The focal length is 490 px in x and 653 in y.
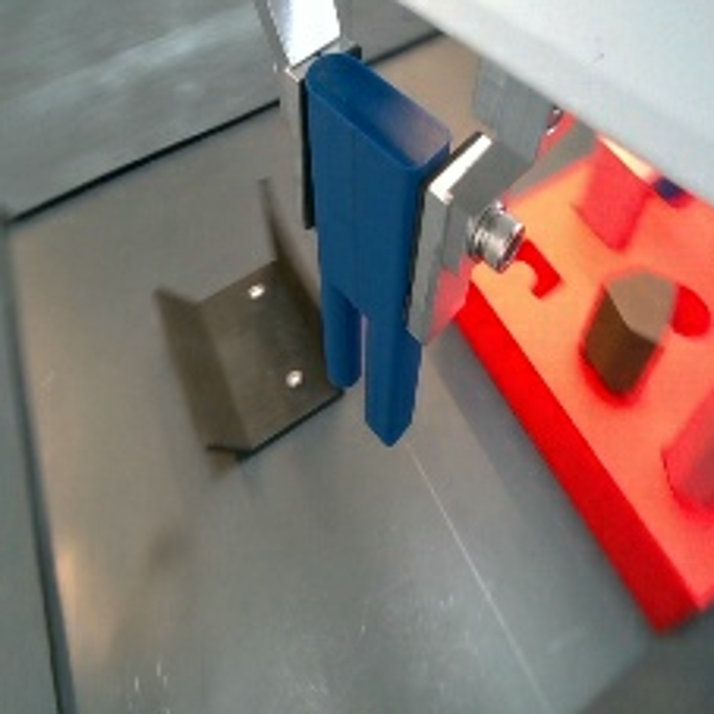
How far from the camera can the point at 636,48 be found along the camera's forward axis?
6.2cm

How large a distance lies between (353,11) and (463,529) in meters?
0.452

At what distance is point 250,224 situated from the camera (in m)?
0.462

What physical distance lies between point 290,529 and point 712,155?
306 mm

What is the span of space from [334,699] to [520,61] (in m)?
0.285

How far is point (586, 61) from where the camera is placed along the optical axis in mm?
67

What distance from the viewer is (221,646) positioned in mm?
302

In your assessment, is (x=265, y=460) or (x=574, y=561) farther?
(x=265, y=460)

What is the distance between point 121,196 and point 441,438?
14.25 inches

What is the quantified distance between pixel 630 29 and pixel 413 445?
308 millimetres

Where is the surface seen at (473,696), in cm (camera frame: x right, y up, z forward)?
(6.8, -14.9, 28.8)

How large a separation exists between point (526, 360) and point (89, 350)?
1.125 ft

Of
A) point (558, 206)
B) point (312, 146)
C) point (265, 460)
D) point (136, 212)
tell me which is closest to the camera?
point (312, 146)

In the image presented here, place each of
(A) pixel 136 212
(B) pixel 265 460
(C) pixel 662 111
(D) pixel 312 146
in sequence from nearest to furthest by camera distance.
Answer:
(C) pixel 662 111
(D) pixel 312 146
(B) pixel 265 460
(A) pixel 136 212

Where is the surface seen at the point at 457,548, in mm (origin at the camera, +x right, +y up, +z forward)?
(66, -95, 326)

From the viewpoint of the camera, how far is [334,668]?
11.65 inches

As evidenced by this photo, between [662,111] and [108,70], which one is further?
[108,70]

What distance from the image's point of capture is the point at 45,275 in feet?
1.443

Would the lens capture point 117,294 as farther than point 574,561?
Yes

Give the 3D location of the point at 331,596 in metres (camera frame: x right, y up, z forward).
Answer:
(-0.016, -0.114, 0.314)

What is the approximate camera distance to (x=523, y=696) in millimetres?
288

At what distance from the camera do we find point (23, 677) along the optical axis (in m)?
0.276

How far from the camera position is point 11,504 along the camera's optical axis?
0.324 metres
